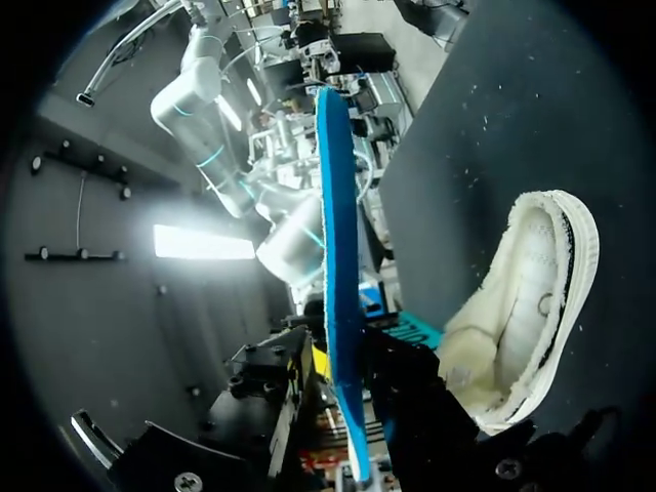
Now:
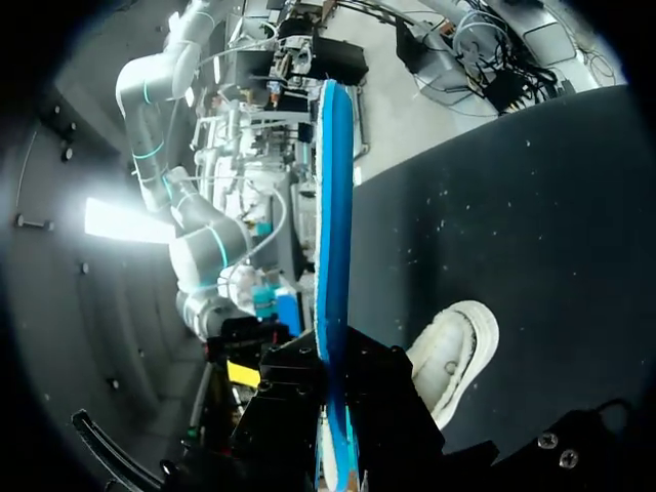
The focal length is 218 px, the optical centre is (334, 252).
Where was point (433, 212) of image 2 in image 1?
[473, 115]
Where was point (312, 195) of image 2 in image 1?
[377, 184]
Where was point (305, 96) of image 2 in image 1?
[347, 94]
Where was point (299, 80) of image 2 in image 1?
[337, 79]
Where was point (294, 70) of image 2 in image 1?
[327, 71]
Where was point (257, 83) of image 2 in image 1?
[297, 92]
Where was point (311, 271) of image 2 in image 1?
[390, 261]
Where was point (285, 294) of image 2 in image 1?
[368, 287]
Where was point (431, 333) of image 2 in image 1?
[510, 243]
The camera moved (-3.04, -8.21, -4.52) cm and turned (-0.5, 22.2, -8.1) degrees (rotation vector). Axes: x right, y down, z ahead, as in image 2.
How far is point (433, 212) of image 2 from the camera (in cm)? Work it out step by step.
Same point in image 1: (473, 115)
Lens distortion: too large to triangulate
Estimated depth ~ 25.8 cm
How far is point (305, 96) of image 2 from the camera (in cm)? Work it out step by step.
Same point in image 1: (347, 94)
Lens distortion: too large to triangulate
Estimated depth ~ 200.6 cm
